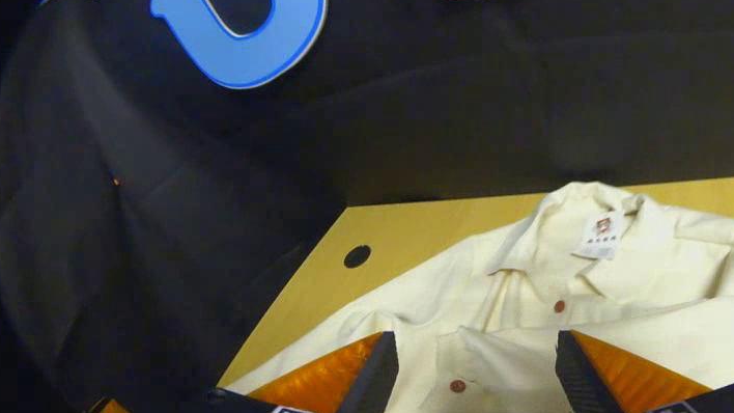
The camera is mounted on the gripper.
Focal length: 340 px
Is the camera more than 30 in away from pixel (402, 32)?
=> no
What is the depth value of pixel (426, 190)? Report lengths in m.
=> 0.54 m
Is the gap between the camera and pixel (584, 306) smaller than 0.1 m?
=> no
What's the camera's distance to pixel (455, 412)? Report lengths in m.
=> 0.23 m
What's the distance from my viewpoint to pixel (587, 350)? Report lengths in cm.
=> 10 cm
